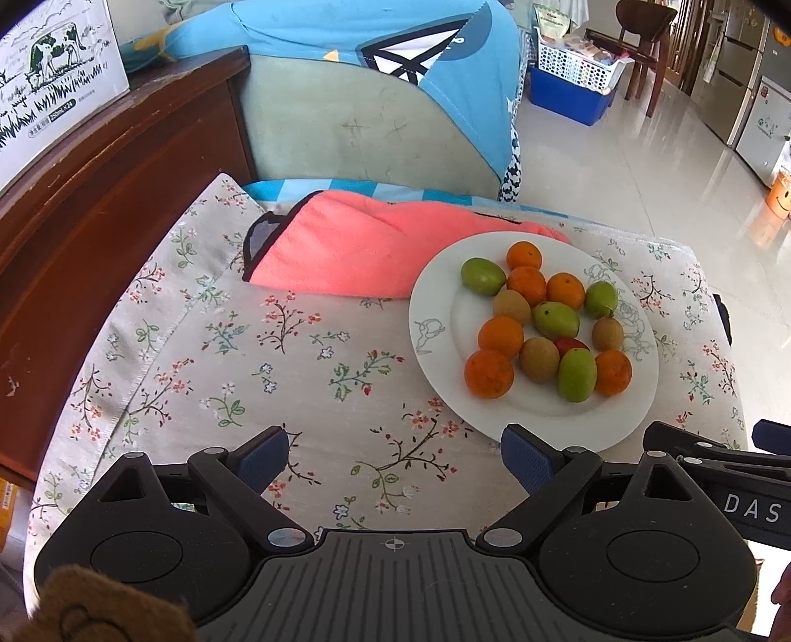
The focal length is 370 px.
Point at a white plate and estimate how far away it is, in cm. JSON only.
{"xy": [446, 315], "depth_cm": 27.0}
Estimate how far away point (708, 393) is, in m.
0.24
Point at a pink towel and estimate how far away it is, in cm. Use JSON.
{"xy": [347, 244], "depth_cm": 29.8}
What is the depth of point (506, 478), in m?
0.21
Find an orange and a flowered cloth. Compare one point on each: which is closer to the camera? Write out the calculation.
Orange: pixel (487, 371), depth ≈ 22.0 cm
Flowered cloth: pixel (201, 357), depth ≈ 26.5 cm
Comparison: 22.0 < 26.5
Answer: orange
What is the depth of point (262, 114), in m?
0.37
